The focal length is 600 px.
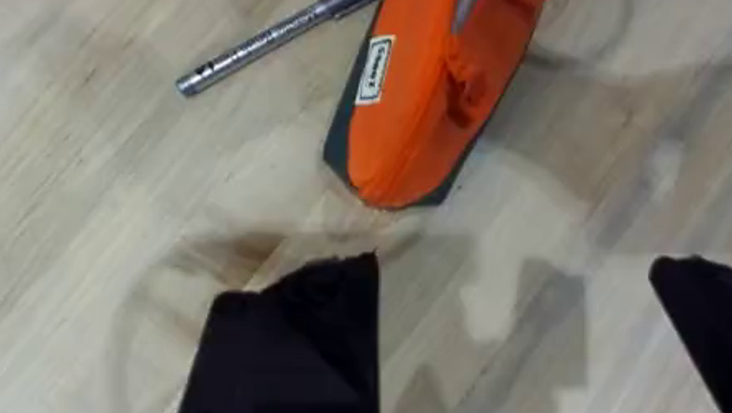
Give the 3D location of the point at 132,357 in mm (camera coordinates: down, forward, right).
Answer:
(83, 330, -128)

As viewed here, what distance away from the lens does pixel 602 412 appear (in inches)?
13.60

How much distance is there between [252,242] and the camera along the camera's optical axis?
1.131ft

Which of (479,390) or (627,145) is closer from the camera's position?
(479,390)

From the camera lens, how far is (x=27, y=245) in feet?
1.100

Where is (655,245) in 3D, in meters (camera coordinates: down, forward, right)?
(0.024, 0.363, 0.178)

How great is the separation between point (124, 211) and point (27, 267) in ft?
0.194

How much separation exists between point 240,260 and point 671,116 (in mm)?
282

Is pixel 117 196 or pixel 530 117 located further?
pixel 530 117

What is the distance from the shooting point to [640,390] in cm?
34.9

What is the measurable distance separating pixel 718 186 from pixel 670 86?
70mm

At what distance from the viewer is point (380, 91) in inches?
11.62

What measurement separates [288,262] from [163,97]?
0.120 m

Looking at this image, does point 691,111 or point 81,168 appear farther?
point 691,111

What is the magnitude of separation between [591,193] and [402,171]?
0.454 feet

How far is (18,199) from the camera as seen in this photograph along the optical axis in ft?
1.111

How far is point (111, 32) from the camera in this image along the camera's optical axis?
357 millimetres

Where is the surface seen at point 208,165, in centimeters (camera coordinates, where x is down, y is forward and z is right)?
(-2.4, 35.0, -9.1)

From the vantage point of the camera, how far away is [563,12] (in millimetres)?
382

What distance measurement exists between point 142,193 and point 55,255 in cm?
5.8

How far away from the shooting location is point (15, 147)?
0.343 m
